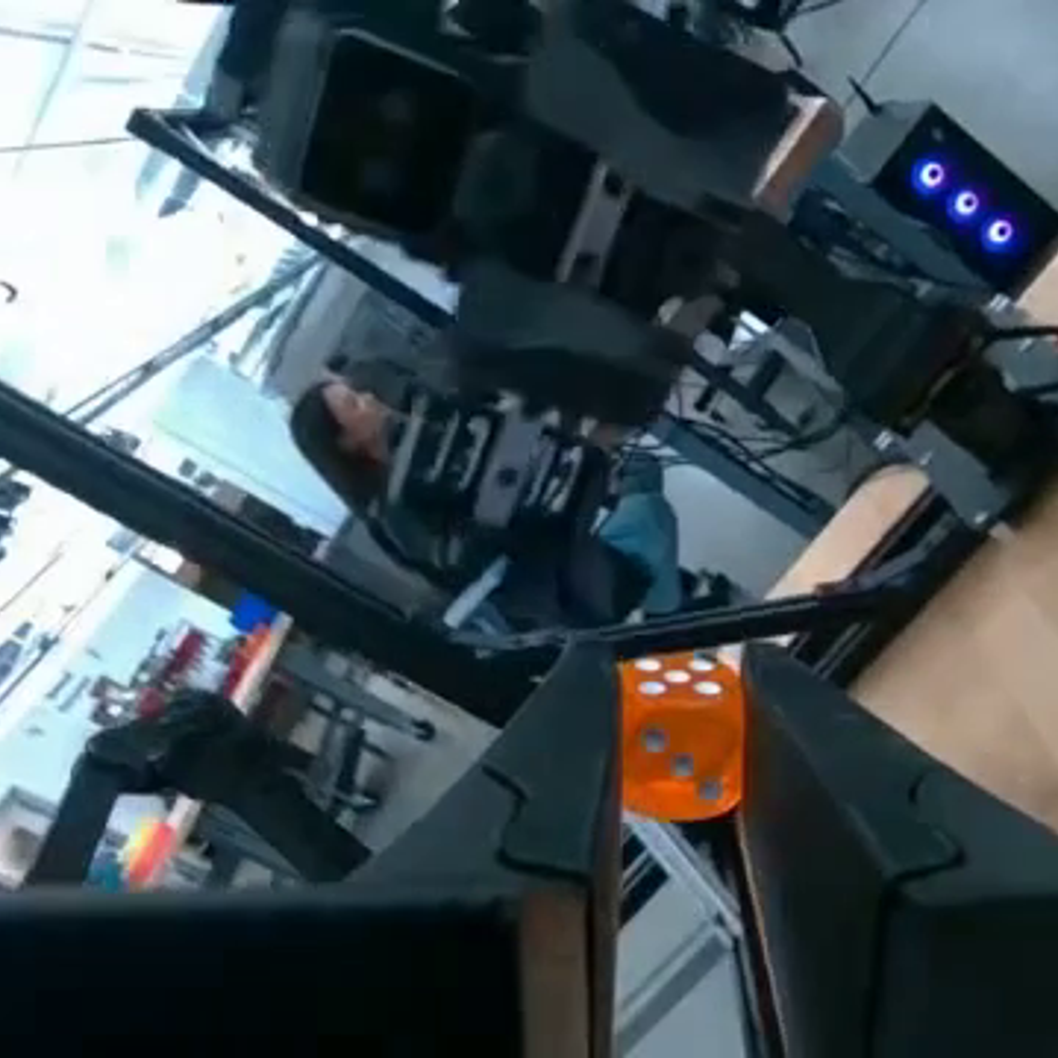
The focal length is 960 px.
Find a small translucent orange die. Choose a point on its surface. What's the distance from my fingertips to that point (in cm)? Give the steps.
Where the fingertips would meet: pixel (686, 685), depth ≈ 10.9 cm
Small translucent orange die: pixel (680, 689), depth ≈ 10.1 cm
Ahead = object depth - fingertip depth = 10.1 - 10.9 = -0.8 cm
Right of the fingertips ≈ -0.1 cm
Down from the fingertips ≈ -0.1 cm
Distance = sqrt(ahead^2 + right^2 + down^2) = sqrt((-0.8)^2 + (-0.1)^2 + (-0.1)^2) = 0.8 cm
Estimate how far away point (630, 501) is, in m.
2.216
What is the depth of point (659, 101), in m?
0.226
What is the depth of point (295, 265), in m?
5.596
